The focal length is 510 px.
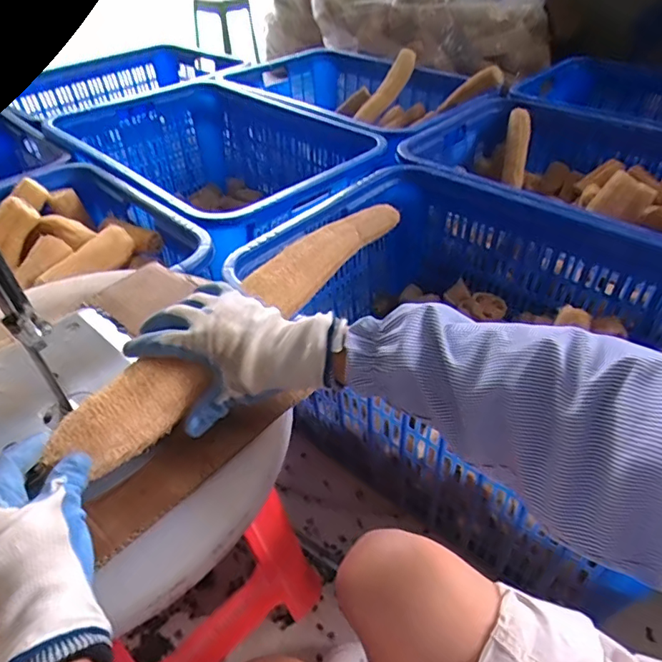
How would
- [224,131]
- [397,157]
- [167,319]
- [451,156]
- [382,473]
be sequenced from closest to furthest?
[167,319]
[382,473]
[397,157]
[451,156]
[224,131]

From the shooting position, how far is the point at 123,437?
0.421 metres

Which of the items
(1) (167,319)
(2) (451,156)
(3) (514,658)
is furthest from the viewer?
(2) (451,156)

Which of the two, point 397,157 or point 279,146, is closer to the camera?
point 397,157

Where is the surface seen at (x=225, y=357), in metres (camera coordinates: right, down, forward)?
(-0.090, 0.022, 0.435)

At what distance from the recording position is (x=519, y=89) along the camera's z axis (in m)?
1.567

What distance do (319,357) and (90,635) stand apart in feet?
0.782

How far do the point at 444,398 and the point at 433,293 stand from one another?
94.1 cm

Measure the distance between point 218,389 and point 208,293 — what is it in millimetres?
102

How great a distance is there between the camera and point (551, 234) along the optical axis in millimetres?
1024

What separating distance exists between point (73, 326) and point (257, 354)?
0.287 metres

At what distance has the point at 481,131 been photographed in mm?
1600

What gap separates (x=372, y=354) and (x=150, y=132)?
1623 millimetres

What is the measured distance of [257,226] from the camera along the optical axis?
3.590 ft

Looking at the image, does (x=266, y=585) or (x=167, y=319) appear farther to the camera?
(x=266, y=585)

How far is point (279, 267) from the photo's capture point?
55.6 cm

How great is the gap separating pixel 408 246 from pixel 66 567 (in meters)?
1.084

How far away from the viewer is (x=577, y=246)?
98.1 cm

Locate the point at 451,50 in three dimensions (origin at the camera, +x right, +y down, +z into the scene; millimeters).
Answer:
(576, -1342, 2443)

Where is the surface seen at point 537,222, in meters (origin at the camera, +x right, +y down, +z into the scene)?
(0.417, -0.218, 1.030)

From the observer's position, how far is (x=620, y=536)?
1.059 feet

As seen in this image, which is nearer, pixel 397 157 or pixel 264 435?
pixel 264 435

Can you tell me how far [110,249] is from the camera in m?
0.989
